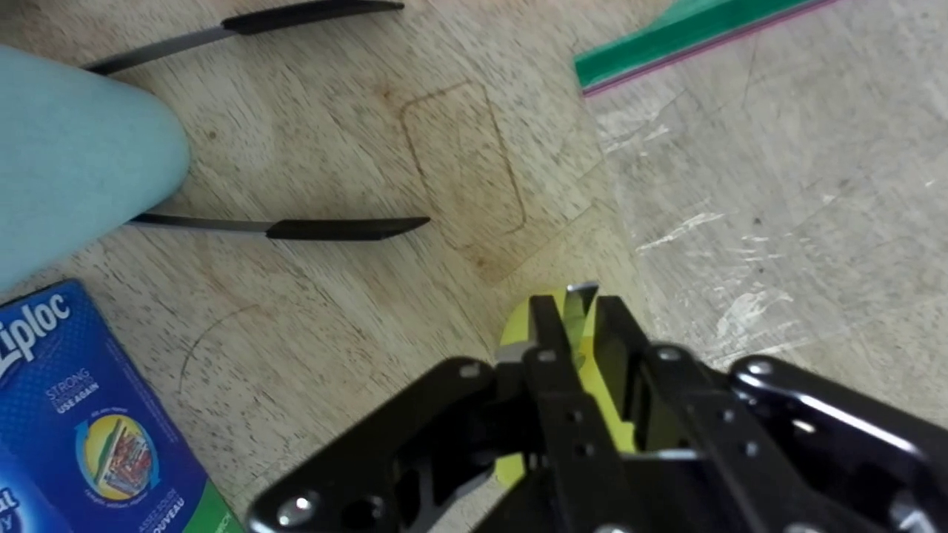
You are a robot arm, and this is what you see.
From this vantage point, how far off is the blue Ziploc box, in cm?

Close to 23.6 cm.

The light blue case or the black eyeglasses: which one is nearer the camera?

Pretty sure it's the light blue case.

